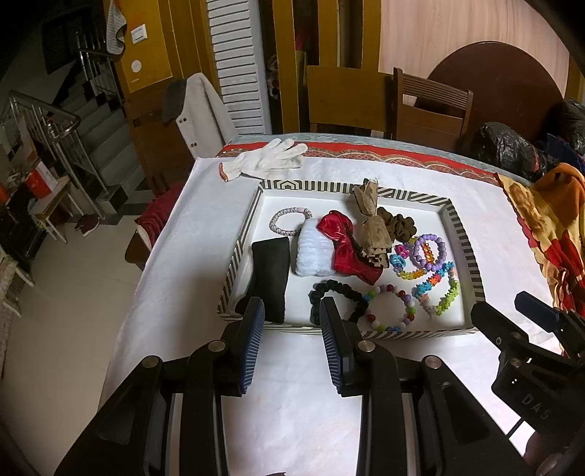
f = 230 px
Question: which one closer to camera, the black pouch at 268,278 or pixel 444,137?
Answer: The black pouch at 268,278

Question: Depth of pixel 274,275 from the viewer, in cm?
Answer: 24.9cm

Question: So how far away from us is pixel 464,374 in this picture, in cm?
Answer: 18.4cm

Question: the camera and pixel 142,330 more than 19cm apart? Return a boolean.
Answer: True

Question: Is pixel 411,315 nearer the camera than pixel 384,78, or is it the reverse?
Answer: Pixel 411,315

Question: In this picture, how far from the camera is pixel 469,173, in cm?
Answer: 43.0cm

